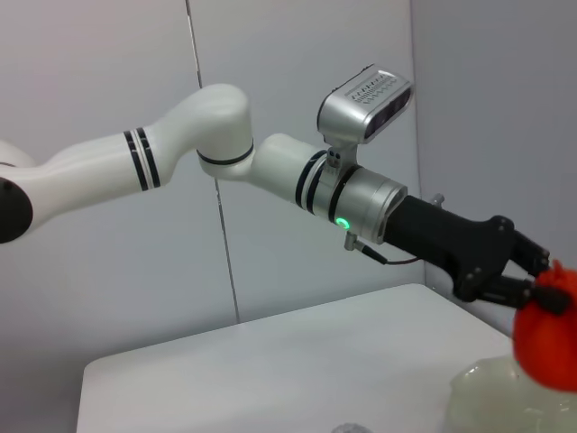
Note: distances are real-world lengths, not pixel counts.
[request] Find the distance between pixel <448, 239> and pixel <293, 85>.
[reply] 50.5 centimetres.
[request] Is pixel <293, 85> less than 50 centimetres away from where the picture was taken? (yes/no)
[reply] No.
[request] Say which is nearer to the lens: pixel <360, 16> or pixel <270, 410>.
[reply] Pixel <270, 410>.
[request] closer to camera: pixel <448, 239> or pixel <315, 142>?
[reply] Pixel <448, 239>.
[request] what is distance of pixel <218, 415> to the camera
[reply] 69.2 centimetres.
